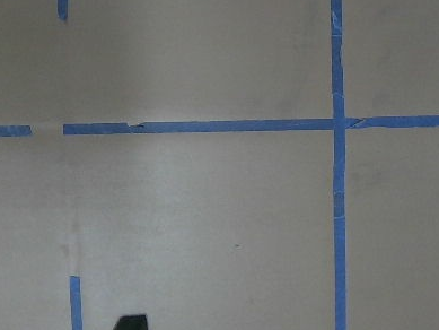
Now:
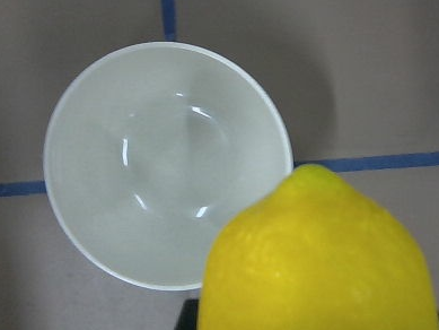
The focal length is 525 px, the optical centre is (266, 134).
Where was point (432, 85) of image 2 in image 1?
[267, 66]
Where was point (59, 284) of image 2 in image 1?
out of view
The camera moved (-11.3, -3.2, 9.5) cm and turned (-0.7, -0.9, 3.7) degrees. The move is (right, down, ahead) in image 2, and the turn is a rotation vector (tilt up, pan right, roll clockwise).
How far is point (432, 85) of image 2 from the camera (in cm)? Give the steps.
Same point in image 1: (267, 66)
Lens distortion: small
Without the rotation = (267, 66) rotated by (0.7, 0.9, -3.7) degrees = (271, 59)
Disparity in x = 271 - 432 = -161 px
Pixels from centre = 271 - 266 = 5 px
Depth = (focal length × move right - pixels from centre × move ahead) / disparity = (525 × (-11.3) - 5 × 9.5) / (-161) = (-5932.5 - 47.5) / (-161) = -5980 / (-161) = 37.1 cm
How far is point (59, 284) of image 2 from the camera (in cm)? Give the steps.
Same point in image 1: out of view, so can't triangulate
Depth by eye ≈ 40.4 cm
